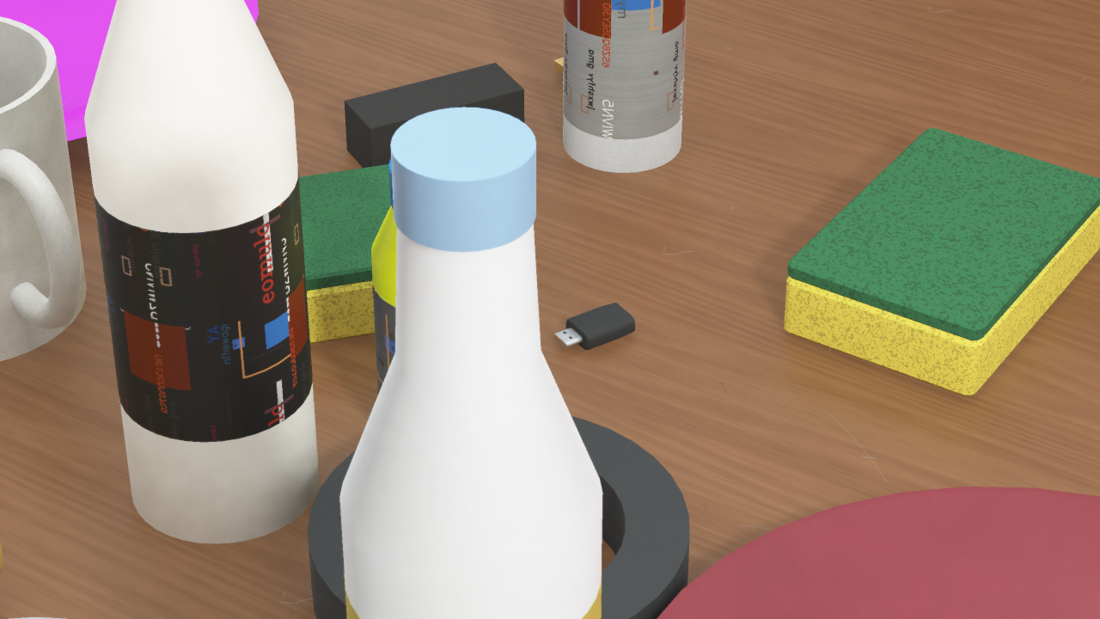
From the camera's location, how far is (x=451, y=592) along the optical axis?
0.523 metres

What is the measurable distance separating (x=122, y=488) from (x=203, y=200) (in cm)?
13.4

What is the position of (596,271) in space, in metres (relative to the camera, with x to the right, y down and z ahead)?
(0.017, -0.014, 0.871)

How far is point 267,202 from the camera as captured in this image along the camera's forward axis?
0.686 m

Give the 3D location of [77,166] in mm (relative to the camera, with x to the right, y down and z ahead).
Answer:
(-184, -56, 931)

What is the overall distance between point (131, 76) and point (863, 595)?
26.0 cm

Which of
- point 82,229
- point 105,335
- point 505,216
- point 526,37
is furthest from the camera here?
point 526,37

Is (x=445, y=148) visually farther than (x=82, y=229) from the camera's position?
No

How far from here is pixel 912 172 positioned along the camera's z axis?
87.1cm

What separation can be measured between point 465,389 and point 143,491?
26.4 cm

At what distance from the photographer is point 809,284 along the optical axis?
2.697 ft

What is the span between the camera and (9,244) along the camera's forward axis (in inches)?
31.62

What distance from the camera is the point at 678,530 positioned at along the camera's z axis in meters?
0.712

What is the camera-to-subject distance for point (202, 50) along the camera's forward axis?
0.660 m

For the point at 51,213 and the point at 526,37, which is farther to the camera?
the point at 526,37

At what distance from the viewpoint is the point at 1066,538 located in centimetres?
71.8

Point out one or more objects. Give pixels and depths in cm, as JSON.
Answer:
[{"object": "plug", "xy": [596, 327], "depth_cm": 82.9}, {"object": "bottle", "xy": [469, 402], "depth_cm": 51.0}]

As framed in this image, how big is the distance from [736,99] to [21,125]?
1.032 ft
